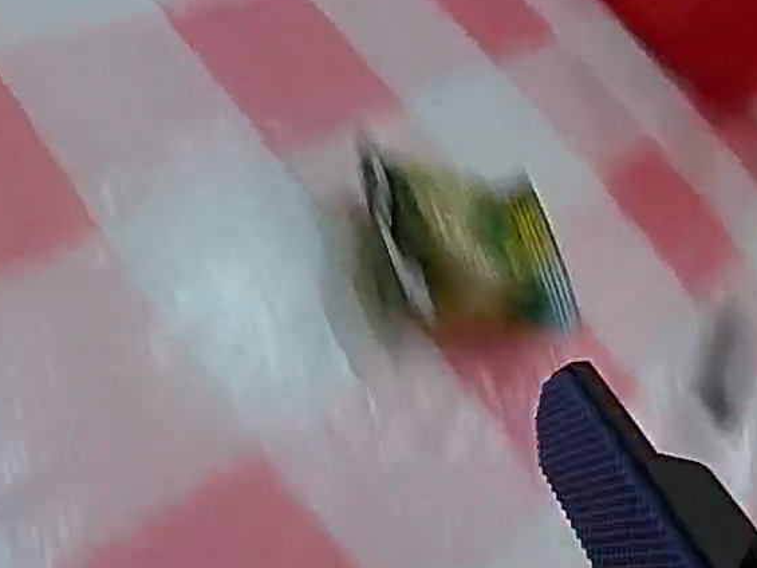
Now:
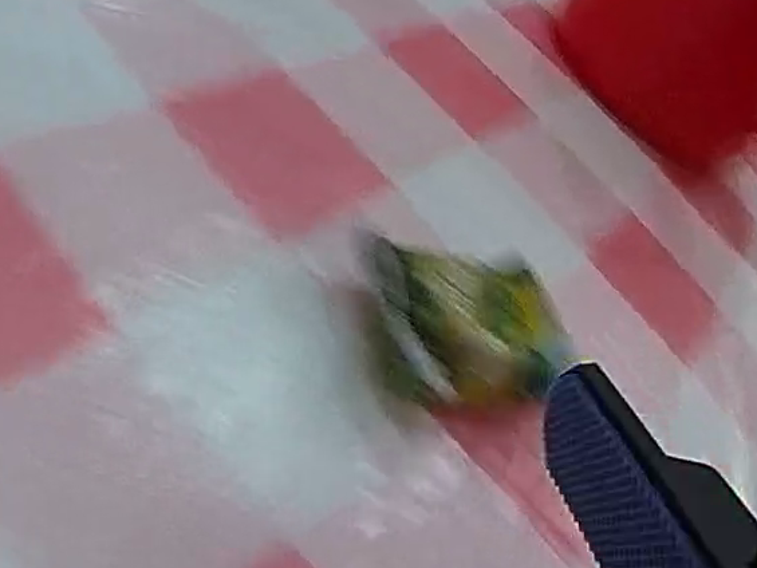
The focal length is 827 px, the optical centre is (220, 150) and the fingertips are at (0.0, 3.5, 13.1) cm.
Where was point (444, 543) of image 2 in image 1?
[424, 469]
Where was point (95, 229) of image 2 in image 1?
[94, 134]
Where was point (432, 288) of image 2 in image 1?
[424, 212]
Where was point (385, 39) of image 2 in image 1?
out of view
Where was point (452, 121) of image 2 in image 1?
[469, 39]
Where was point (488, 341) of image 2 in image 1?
[481, 267]
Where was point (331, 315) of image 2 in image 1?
[325, 227]
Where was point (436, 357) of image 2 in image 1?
[424, 278]
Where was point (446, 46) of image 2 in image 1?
out of view
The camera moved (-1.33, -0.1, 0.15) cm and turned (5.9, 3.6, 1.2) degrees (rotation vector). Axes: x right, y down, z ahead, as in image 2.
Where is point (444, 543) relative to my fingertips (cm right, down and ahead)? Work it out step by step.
Same point in image 1: (424, 469)
Lens distortion: too large to triangulate
Depth: about 16.6 cm
Right of the camera: about 5.0 cm
Down from the camera: about 8.8 cm
Offset = (right, down, depth) - fingertips = (5.0, 8.8, 16.6) - (0.0, 3.5, 13.1) = (5.0, 5.3, 3.5) cm
Is that point where the fingertips would close? no
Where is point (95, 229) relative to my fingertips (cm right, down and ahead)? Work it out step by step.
Same point in image 1: (94, 134)
Lens distortion: small
Without the rotation = (94, 134) rotated by (-5.9, -3.6, -1.2) degrees = (40, 223)
Parallax in x = 40 - 95 = -55 px
Pixels from centre = 40 - 220 = -180 px
Depth = (focal length * move right - pixels from centre * move ahead) / parallax = (827 * (-1.33) - (-180) * 0.15) / (-55) = (-1099.91 - (-27)) / (-55) = -1072.91 / (-55) = 19.5 cm
Right of the camera = (x - centre x) * depth / focal length = (95 - 220) * 19.5 / 827 = -2.9 cm
Down from the camera = (y - centre y) * depth / focal length = (229 - 150) * 19.5 / 827 = 1.9 cm
Offset = (right, down, depth) - fingertips = (-2.9, 1.9, 19.5) - (0.0, 3.5, 13.1) = (-2.9, -1.6, 6.4) cm
Is that point where the fingertips would close? no
